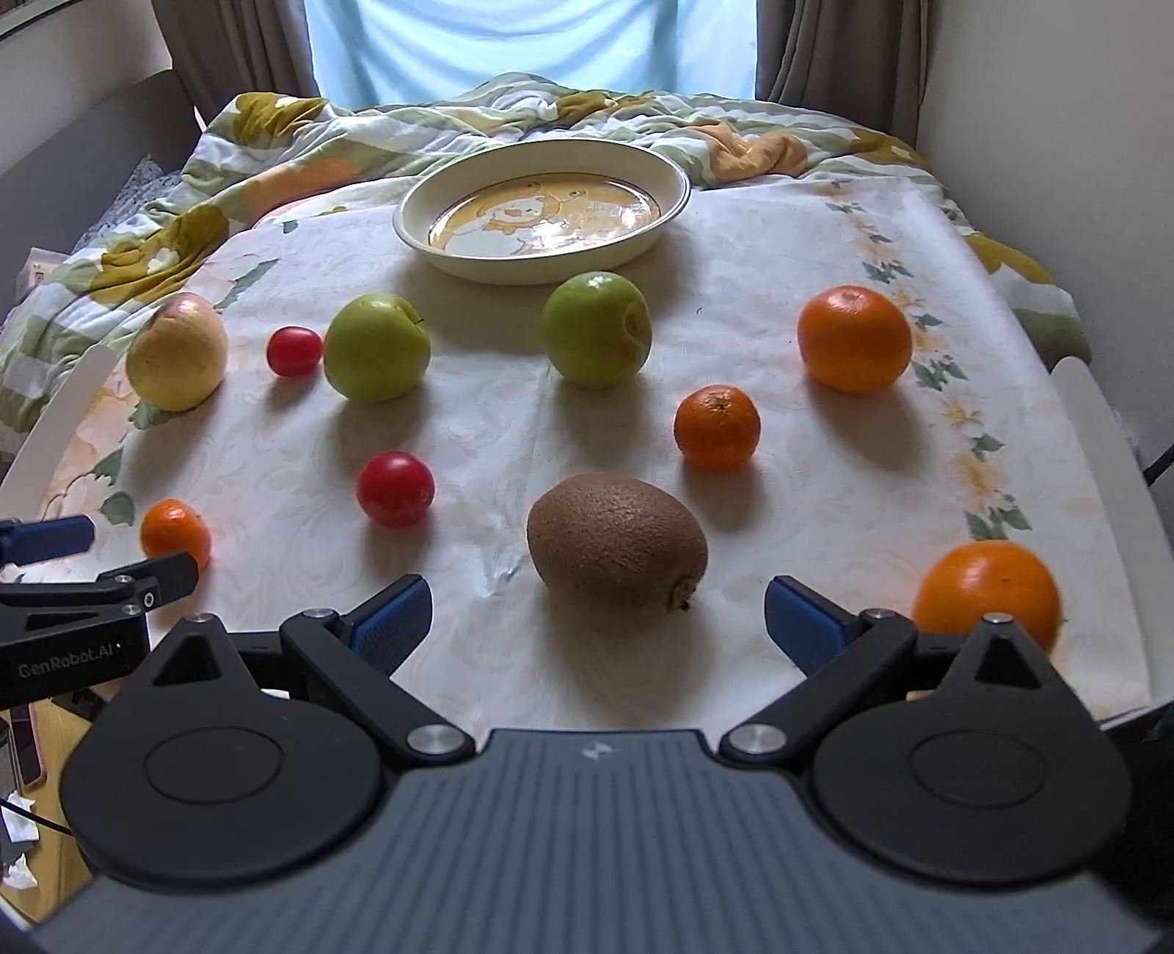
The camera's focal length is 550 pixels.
Is the bowl at (548, 210) at a smaller or larger distance from the camera than the green apple at (596, 329)? Say closer or farther.
Answer:
farther
If the robot picked up the bowl at (548, 210) and carried it to the kiwi at (613, 541), would that object end up farther from the camera or closer to it than where it started?
Answer:
closer
In terms of width, is the green apple at (596, 329) larger than 1.2 in? Return a boolean.
Answer:
true
The kiwi at (613, 541) remains still. In the picture, must the bowl at (548, 210) travel down or up to get to it?
Answer:
down
Direction in the image for moving the green apple at (596, 329) to the kiwi at (613, 541)? Answer up or down.
Answer:
down
